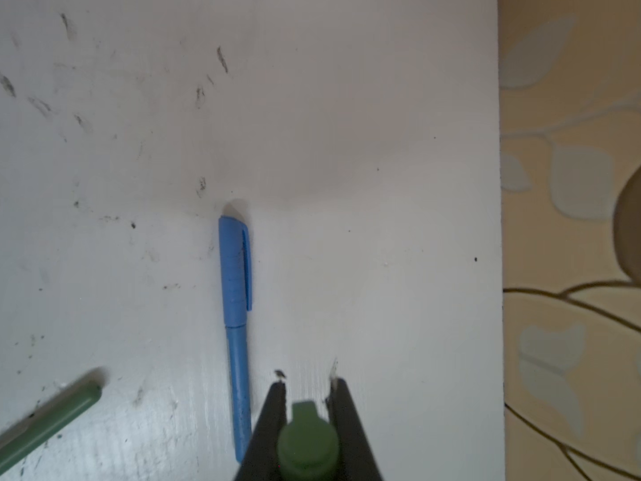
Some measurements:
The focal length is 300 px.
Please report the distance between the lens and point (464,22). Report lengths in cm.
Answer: 23.1cm
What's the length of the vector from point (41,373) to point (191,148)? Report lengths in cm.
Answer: 12.8cm
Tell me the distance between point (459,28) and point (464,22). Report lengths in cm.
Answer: 0.7cm
